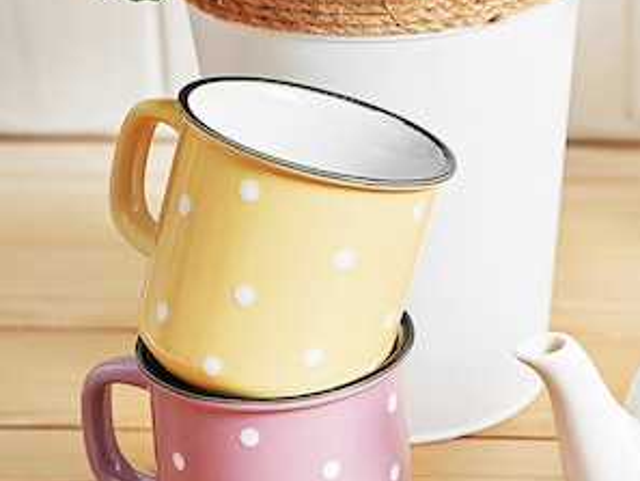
1. Could you work out the distance between the yellow polka dot mug at <274, 231> and the white flower pot at <488, 182>? [mm]
~152 millimeters
2. Let's figure out how wide the yellow polka dot mug at <274, 231> is. [mm]
I'd estimate 98 millimeters.
3. So how far away from us is the yellow polka dot mug at <274, 231> in this picture? [mm]
It's roughly 877 millimeters from the lens.
